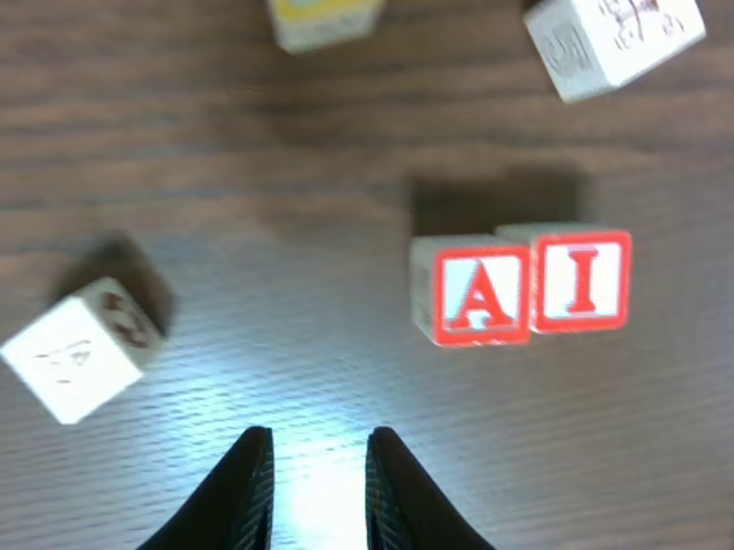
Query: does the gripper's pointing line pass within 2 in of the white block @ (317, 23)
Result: No
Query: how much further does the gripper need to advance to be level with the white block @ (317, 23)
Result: 85 mm more.
